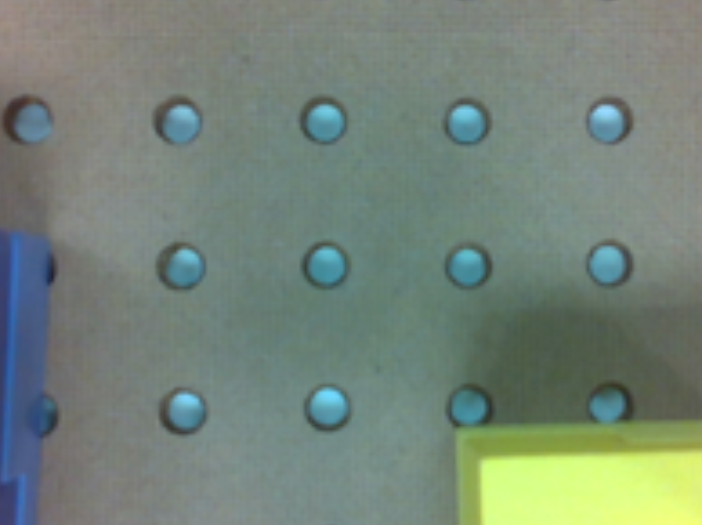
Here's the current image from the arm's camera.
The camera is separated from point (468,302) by 197 millimetres.
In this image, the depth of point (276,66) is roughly 197 millimetres.
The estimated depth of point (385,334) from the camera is 196 millimetres.
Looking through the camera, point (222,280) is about 196 millimetres away.
